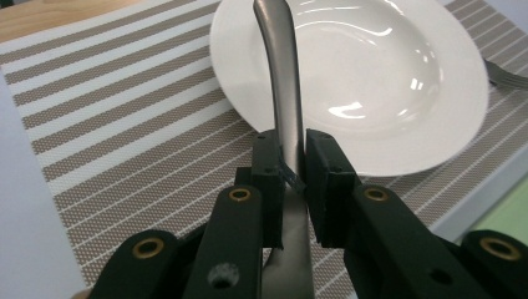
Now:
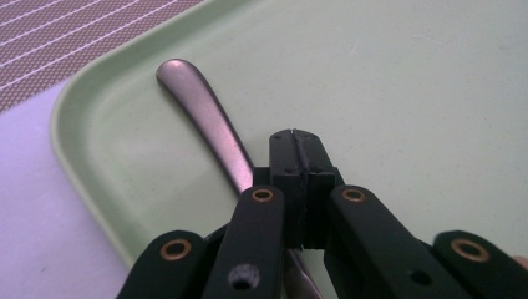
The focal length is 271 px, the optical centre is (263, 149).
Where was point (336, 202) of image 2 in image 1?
on the gripper
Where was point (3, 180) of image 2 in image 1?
out of view
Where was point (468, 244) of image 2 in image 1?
on the gripper
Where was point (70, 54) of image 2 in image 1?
out of view
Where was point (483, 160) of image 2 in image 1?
out of view
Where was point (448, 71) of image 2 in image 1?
out of view
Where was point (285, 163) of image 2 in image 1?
on the gripper
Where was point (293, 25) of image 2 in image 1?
out of view
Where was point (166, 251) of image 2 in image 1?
on the gripper
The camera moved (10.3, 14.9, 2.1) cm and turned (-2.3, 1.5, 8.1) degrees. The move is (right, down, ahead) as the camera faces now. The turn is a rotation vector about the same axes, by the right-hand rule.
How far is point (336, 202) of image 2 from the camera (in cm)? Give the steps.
In image 1: it moves with the camera, so can't triangulate
Depth ≈ 7.1 cm
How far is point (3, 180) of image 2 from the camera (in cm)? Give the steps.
In image 1: out of view, so can't triangulate
Depth ≈ 10.8 cm
